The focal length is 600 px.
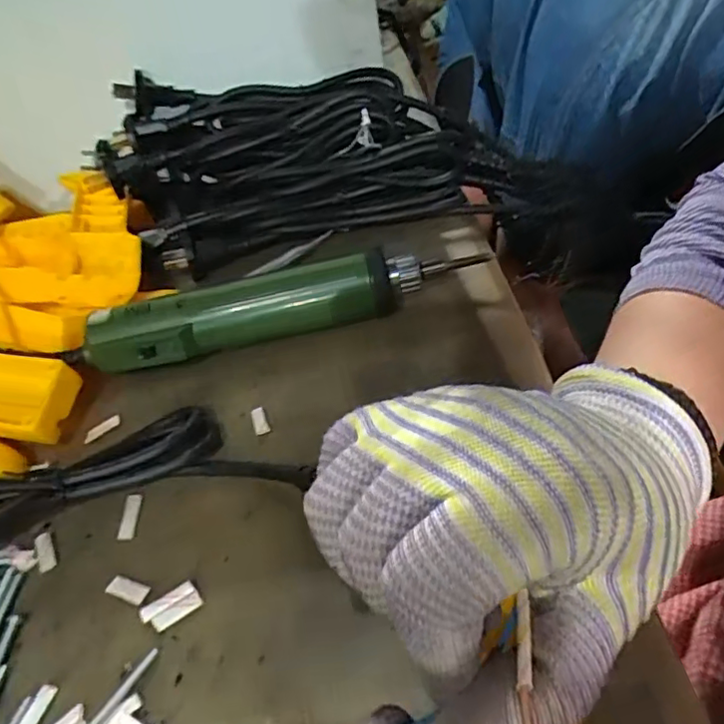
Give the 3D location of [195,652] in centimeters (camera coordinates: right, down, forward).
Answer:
(-6.8, 11.9, 24.7)

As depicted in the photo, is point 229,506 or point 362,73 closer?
point 229,506

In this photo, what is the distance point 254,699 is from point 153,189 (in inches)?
15.28

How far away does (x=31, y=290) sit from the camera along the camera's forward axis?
1.230 feet

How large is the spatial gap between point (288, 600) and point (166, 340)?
6.64 inches

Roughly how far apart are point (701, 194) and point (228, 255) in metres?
0.308

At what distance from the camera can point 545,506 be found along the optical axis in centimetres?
14.1

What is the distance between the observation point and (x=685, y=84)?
62.3 cm

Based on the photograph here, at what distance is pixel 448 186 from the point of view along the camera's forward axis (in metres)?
0.452

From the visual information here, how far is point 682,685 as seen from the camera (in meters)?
0.214

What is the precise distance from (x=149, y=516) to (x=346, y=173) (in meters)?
0.276

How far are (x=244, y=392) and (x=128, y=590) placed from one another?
122 millimetres

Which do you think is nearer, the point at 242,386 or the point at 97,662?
the point at 97,662

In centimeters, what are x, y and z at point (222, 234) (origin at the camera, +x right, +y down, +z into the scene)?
(-10.3, -9.4, 44.7)

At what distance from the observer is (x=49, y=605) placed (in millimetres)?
273

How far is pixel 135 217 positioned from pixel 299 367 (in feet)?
0.652

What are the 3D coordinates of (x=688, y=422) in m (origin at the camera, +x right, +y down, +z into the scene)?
(0.111, 0.021, 0.205)

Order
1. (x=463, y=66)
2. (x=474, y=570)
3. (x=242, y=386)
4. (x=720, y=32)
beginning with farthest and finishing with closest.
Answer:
(x=463, y=66), (x=720, y=32), (x=242, y=386), (x=474, y=570)

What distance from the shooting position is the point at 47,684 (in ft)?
0.806

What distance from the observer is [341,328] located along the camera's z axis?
0.377 m

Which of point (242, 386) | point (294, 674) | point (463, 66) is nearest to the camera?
point (294, 674)

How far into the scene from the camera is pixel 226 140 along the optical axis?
442 millimetres

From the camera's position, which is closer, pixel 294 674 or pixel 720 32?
pixel 294 674
